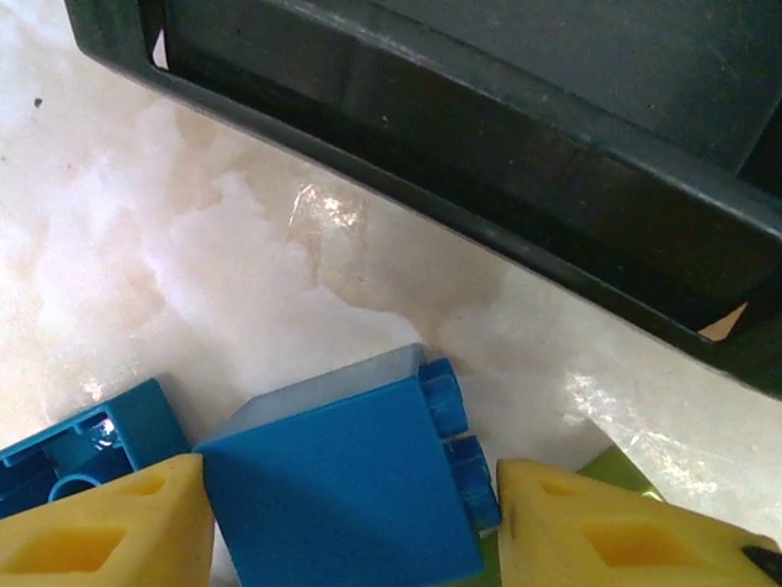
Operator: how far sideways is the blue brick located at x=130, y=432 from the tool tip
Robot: 41 mm left
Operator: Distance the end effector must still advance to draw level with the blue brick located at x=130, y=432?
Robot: 14 mm
